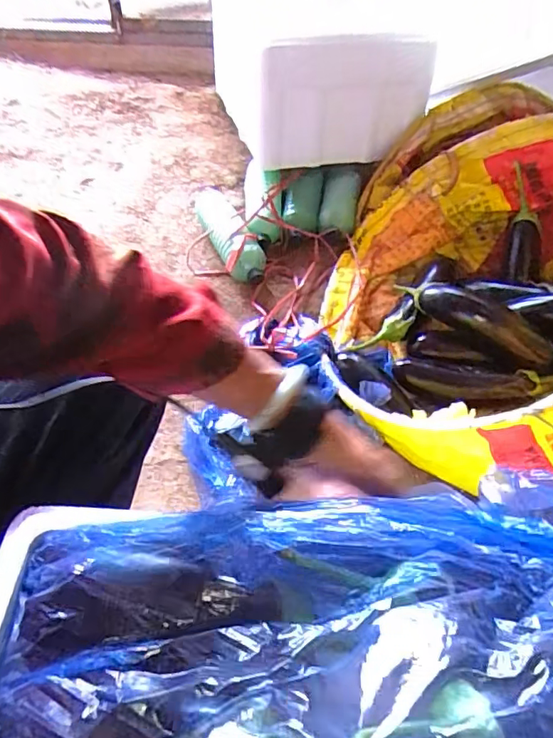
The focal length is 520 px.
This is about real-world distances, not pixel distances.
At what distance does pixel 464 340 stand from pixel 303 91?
2.017ft

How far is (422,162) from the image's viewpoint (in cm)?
104.8

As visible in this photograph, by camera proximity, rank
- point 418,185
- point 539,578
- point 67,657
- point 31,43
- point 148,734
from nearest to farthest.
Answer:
1. point 148,734
2. point 67,657
3. point 539,578
4. point 418,185
5. point 31,43

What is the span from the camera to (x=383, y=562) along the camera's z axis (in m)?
0.338

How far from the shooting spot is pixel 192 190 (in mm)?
1110

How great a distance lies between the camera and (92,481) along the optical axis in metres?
0.424

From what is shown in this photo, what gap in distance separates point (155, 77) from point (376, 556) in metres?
1.442

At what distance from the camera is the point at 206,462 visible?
2.541ft

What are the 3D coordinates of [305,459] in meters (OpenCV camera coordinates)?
(0.023, 0.071, 0.405)

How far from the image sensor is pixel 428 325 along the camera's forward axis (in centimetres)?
87.3

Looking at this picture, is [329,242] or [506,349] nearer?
[506,349]

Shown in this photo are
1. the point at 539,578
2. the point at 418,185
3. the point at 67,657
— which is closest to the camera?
the point at 67,657

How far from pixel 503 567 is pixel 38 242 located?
35.5 cm

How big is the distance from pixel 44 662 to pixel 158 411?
0.187m

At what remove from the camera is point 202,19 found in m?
1.324

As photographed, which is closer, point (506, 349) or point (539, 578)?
point (539, 578)

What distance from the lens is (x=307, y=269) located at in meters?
1.007

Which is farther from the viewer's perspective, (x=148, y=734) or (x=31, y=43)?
(x=31, y=43)

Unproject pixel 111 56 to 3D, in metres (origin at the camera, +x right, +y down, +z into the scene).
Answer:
(-0.440, -0.832, 1.375)

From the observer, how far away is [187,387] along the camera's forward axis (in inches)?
14.99

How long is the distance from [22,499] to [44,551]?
58 millimetres

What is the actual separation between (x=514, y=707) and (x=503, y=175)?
0.959 metres

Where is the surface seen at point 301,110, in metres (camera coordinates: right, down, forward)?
(0.055, -0.570, 1.141)
